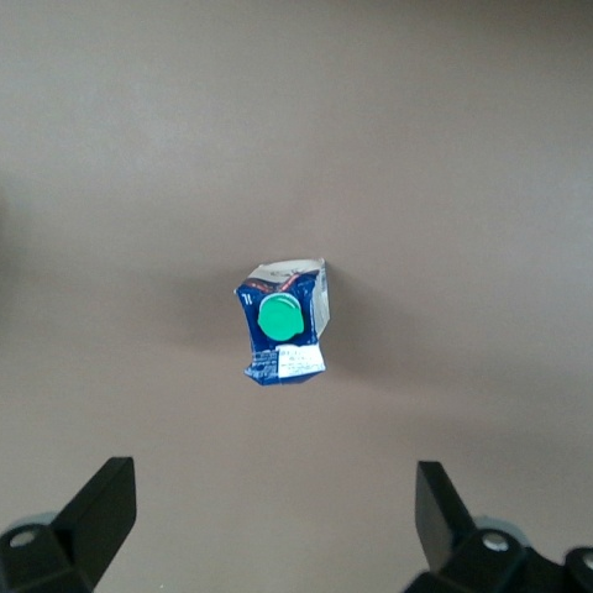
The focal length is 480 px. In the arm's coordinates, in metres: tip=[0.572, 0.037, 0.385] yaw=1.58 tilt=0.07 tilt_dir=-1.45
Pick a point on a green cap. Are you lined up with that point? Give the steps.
Green cap: pixel (279, 320)
Where the gripper would land: (312, 348)
Gap right in the image ≈ -0.023 m
Gap up in the image ≈ 0.021 m
Image right, in the arm's axes = (cos(yaw), sin(yaw)) = (cos(1.58), sin(1.58)) = (-0.009, 1.000)
Image up, in the arm's axes = (-sin(yaw), cos(yaw)) = (-1.000, -0.009)
Move = gap right · image right + gap up · image up = -0.023 · (-0.009, 1.000) + 0.021 · (-1.000, -0.009) = (-0.021, -0.023) m
New position = tip + move = (0.572, 0.037) + (-0.021, -0.023) = (0.551, 0.014) m
Distance to move = √((-0.021)² + (-0.023)²) = 0.031 m
Lined up (within 0.02 m)? 0.031 ≥ 0.02, so no
